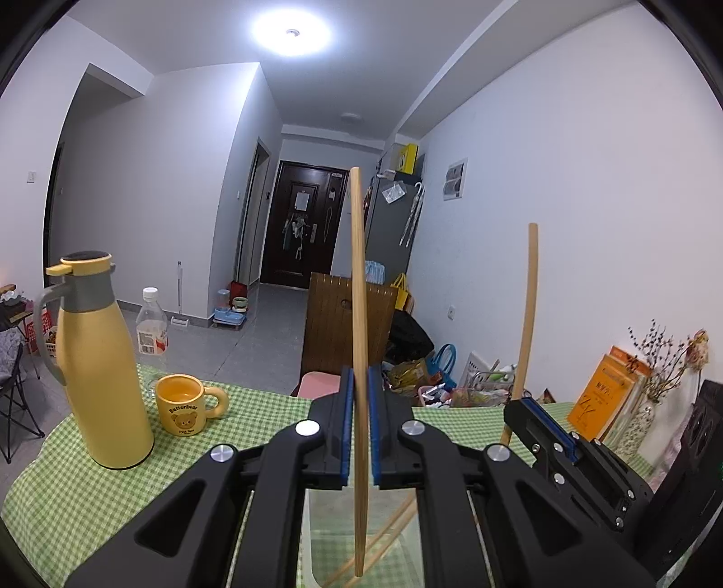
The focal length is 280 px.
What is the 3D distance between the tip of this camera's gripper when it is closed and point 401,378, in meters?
1.493

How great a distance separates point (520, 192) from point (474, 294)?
0.703 metres

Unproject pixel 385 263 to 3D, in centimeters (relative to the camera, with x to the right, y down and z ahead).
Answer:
(29.3, -46.1, 306.7)

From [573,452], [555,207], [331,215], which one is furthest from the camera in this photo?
[331,215]

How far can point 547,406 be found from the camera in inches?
28.36

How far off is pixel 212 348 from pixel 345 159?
3.669m

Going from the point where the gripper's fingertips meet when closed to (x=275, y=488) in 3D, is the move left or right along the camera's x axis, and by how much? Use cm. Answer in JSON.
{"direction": "left", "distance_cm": 2.0}

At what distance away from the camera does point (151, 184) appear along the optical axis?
201.0cm

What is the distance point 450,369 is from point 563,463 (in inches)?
71.04

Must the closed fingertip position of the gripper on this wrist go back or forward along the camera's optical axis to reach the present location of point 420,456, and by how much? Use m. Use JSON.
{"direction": "back", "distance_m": 0.058}

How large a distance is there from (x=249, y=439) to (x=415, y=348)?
1583mm

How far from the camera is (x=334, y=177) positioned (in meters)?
4.321

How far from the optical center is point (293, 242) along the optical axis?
14.897 ft

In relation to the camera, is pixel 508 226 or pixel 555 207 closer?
pixel 555 207

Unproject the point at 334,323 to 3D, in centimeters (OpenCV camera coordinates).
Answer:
(-10.8, 7.9, 123.8)

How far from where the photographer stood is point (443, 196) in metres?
2.315

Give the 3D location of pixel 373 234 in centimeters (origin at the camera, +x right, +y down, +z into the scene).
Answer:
(16.0, -77.7, 296.7)

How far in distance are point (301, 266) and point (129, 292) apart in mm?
2882

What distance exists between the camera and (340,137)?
390.1cm

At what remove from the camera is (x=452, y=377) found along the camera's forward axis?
5.758 feet

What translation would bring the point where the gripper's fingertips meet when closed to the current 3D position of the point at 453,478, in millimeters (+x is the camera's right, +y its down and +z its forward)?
(24, 9, -72)

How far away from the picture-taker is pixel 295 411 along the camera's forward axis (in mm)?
551

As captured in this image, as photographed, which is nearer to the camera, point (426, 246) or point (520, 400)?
point (520, 400)

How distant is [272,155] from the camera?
367.9cm

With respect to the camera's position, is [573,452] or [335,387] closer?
[573,452]

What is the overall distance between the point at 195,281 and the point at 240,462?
109.17 inches

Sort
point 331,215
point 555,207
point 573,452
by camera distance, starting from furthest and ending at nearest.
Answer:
point 331,215
point 555,207
point 573,452
